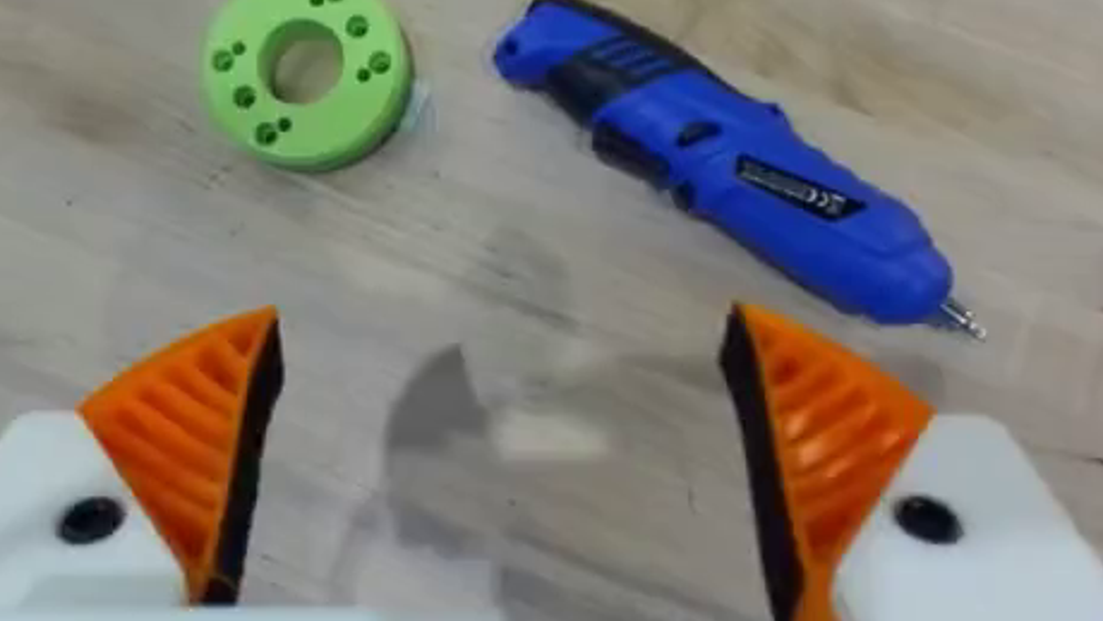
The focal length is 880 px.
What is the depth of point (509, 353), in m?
0.382
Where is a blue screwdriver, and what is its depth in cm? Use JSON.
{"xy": [698, 137], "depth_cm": 34.7}
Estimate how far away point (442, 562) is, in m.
0.375
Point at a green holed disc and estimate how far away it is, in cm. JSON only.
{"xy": [298, 5], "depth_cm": 38.1}
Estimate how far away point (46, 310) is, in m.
0.394
